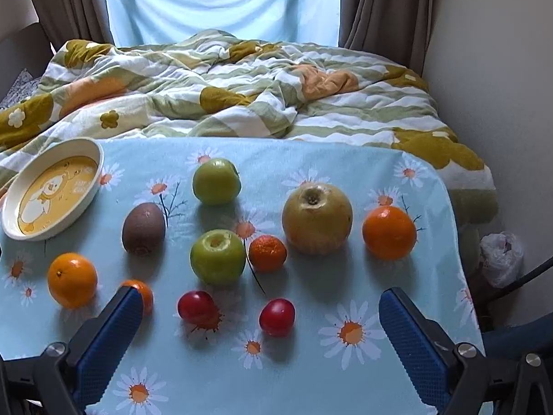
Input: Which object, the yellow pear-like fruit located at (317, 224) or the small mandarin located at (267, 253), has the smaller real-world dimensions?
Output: The small mandarin
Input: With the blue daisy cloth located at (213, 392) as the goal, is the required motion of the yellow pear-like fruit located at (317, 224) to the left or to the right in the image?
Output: Left
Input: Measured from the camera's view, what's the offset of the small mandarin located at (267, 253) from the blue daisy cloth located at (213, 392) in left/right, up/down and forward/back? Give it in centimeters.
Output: 4.6 cm to the right, 11.7 cm up, 5.4 cm forward
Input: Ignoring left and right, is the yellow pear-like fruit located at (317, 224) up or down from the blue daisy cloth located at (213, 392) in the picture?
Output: Up
